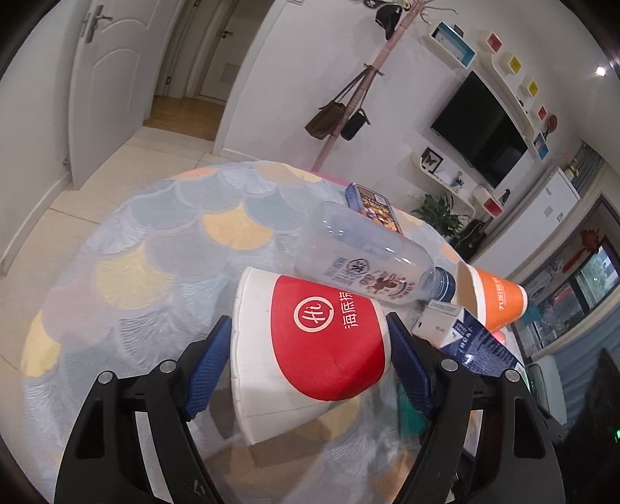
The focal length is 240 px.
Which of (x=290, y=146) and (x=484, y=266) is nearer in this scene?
(x=290, y=146)

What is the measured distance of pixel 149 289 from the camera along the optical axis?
0.125m

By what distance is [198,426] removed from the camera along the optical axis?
0.305 ft

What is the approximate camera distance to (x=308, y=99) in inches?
51.77

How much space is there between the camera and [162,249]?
0.478 ft

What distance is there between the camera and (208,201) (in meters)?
0.191

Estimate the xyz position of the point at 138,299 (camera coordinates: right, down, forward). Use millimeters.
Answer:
(-105, 26, 118)

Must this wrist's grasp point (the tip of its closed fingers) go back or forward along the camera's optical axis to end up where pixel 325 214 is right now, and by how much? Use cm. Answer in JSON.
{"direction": "forward", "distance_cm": 3.4}

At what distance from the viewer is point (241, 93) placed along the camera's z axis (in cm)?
124.5

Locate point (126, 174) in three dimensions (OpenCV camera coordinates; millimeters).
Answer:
(-1127, -507, 1081)

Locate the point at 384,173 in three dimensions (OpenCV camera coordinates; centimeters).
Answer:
(59.5, -66.1, 176.1)

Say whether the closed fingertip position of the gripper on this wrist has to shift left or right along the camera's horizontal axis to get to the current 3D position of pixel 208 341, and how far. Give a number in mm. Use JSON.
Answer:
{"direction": "left", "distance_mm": 43}

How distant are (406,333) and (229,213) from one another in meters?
0.164

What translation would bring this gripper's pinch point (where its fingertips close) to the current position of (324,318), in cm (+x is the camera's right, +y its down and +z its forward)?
(0.7, -0.5, -1.6)

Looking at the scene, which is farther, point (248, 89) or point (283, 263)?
point (248, 89)

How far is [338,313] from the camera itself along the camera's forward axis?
117 millimetres

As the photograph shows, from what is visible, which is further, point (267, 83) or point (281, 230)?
point (267, 83)

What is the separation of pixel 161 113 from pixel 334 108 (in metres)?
1.801

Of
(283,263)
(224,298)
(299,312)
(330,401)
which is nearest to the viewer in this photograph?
(330,401)

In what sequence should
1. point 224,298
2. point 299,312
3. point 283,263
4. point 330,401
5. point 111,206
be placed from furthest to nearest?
1. point 111,206
2. point 283,263
3. point 224,298
4. point 299,312
5. point 330,401

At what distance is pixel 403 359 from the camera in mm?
90

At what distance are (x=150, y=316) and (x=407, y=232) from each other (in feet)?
1.038

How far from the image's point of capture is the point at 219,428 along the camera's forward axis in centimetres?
9.7

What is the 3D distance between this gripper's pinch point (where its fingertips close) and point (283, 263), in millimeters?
68

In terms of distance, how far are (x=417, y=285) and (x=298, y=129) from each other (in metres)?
1.578

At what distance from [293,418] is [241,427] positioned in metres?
0.023

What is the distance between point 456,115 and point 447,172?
56.9cm
